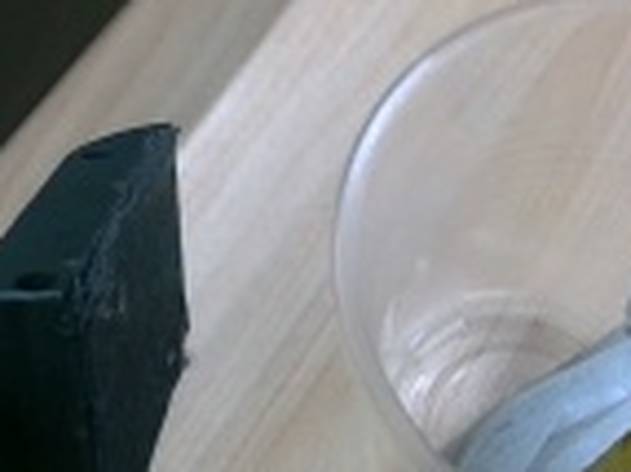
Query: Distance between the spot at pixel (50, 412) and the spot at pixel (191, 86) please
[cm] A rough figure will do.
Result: Close to 15 centimetres.
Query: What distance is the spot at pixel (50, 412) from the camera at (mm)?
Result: Close to 79 millimetres.
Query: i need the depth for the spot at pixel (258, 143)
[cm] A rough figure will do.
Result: Somewhere near 21 centimetres.
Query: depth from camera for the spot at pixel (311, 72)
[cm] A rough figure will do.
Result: Around 22 centimetres.
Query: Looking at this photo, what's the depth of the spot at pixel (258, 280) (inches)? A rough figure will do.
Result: Maybe 8 inches.
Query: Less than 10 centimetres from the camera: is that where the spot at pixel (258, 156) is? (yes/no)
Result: No
